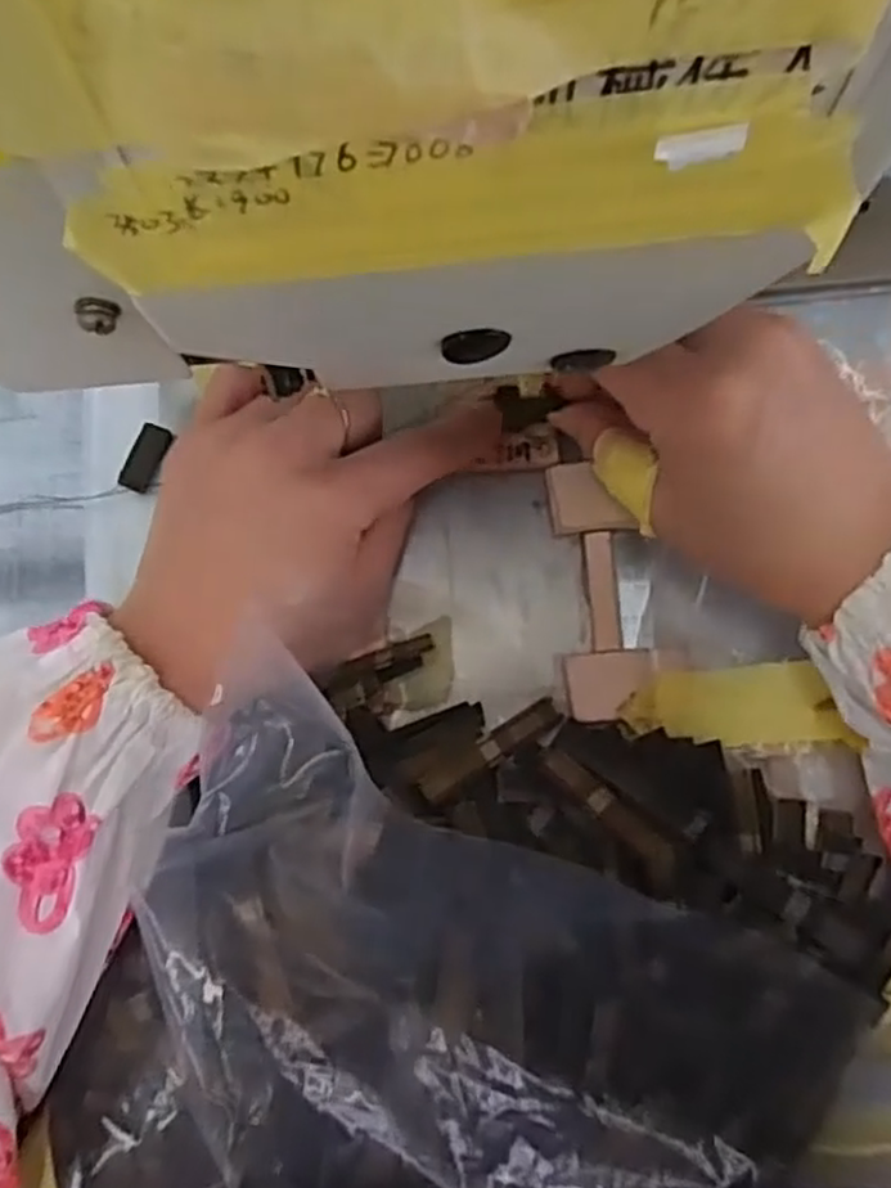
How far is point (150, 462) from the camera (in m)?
0.308
